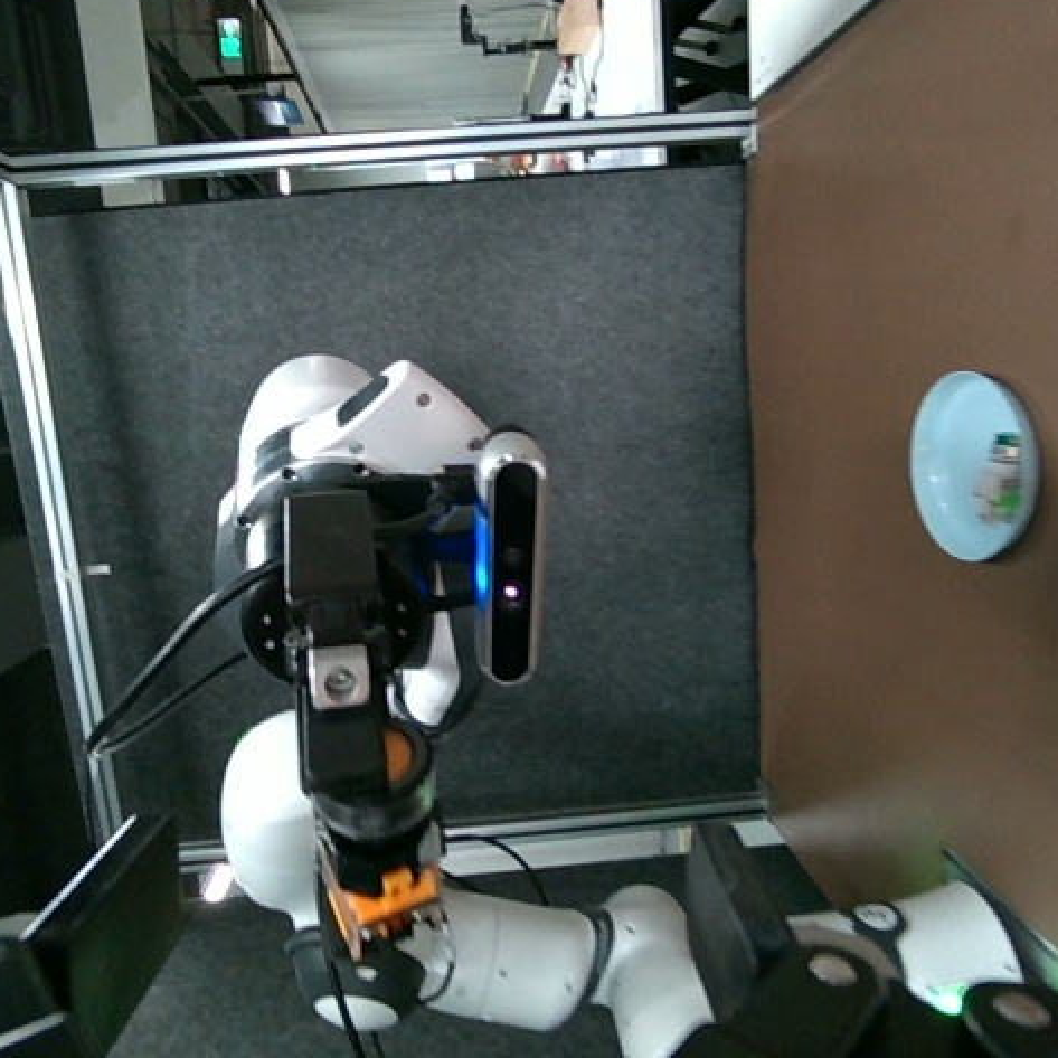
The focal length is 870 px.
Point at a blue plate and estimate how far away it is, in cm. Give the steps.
Position in the image: (971, 444)
Endpoints: (975, 374), (975, 560)
Apparent span = 560 − 374 = 186 px
True span ≈ 17.7 cm
Distance = focal length × true span / apparent span = 870 × 17.7 / 186 = 82.8 cm
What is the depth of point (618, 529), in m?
1.54
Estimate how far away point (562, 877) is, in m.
1.52
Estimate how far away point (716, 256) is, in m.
1.46
